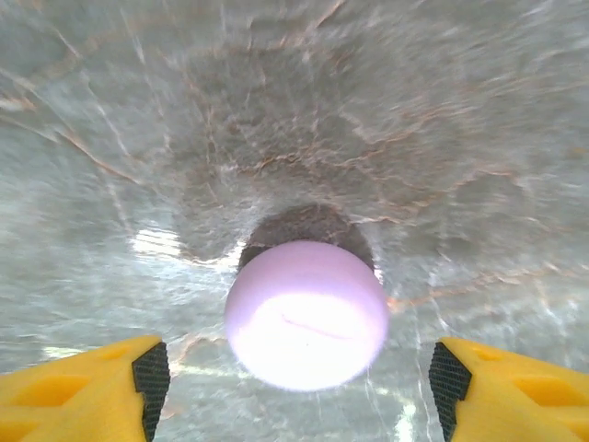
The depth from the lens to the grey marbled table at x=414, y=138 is 9.9cm.
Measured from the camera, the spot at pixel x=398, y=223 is 10.9cm away.
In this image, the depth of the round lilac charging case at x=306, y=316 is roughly 9.8cm.
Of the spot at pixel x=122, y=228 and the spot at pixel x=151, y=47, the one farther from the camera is the spot at pixel x=122, y=228.
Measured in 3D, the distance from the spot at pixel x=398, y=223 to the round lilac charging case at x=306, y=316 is 4.0cm.
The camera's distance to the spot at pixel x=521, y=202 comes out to 10.6cm.
